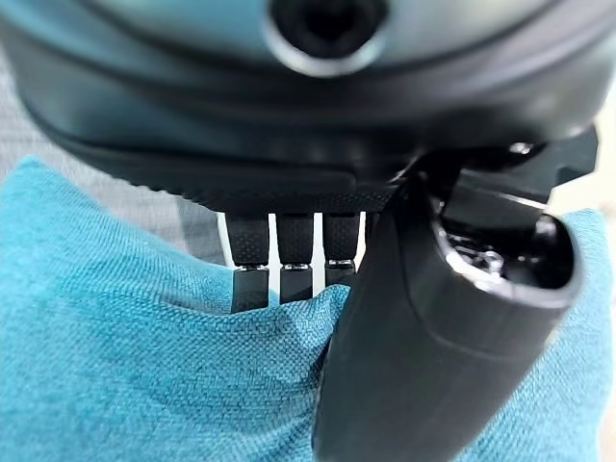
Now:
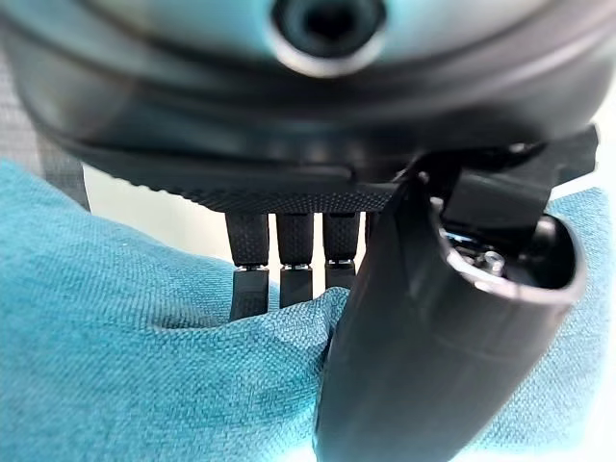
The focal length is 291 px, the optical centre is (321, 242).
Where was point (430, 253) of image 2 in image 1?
on the gripper
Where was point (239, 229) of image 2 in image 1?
on the gripper
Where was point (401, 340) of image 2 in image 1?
on the gripper
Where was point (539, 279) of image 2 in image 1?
on the gripper
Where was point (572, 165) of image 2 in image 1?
on the gripper
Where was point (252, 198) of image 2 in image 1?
on the gripper
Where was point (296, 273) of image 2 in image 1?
moved
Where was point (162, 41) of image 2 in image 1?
on the gripper
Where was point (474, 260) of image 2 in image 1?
on the gripper
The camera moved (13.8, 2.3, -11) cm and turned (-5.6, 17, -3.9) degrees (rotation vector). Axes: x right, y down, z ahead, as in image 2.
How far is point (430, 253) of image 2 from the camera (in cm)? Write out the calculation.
In image 1: it moves with the camera, so can't triangulate
Depth ≈ 6.2 cm
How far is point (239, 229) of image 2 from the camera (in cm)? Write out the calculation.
In image 1: it moves with the camera, so can't triangulate
Depth ≈ 10.9 cm
